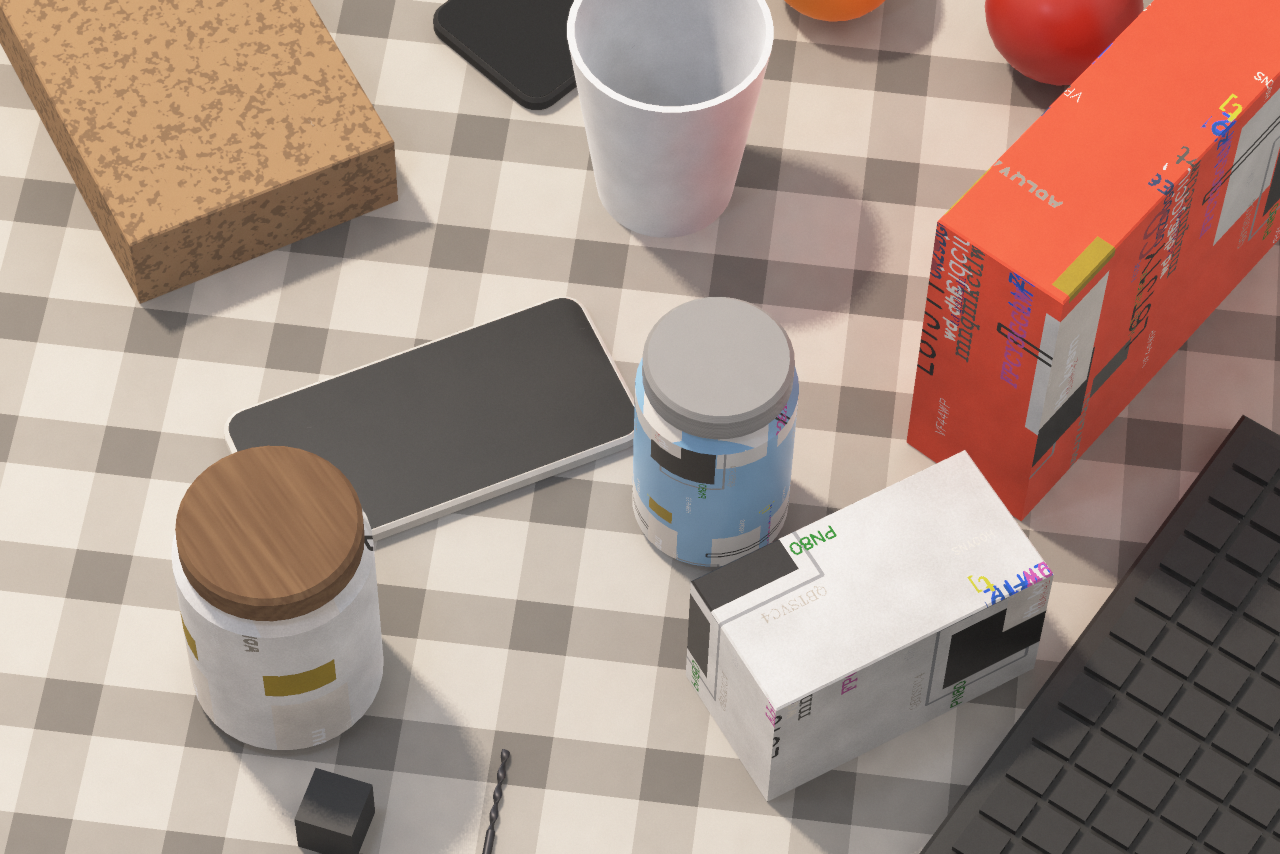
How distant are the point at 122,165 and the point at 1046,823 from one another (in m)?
0.464

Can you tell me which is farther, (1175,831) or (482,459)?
(482,459)

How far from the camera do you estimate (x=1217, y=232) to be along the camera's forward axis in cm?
149.6

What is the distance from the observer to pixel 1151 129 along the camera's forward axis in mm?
1421

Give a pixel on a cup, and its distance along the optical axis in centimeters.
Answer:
(668, 65), 157.9 centimeters

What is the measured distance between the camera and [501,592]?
148.7 centimetres

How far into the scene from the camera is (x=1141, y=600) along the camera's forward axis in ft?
4.821

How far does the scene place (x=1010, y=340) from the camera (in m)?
1.420

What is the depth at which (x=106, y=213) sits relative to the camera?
60.82 inches

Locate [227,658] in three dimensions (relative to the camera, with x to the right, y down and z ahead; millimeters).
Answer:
(-152, 85, 1387)

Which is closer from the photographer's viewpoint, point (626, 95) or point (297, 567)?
point (297, 567)

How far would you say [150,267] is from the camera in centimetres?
154.1

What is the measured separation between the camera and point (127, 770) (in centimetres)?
144.1

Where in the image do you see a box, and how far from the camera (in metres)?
(866,624), 1.396 metres

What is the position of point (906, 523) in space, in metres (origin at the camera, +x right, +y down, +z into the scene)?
(0.101, 0.036, 1.420)

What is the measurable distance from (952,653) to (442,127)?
13.83 inches

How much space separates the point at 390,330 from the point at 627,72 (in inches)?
5.82

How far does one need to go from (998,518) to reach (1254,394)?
175mm
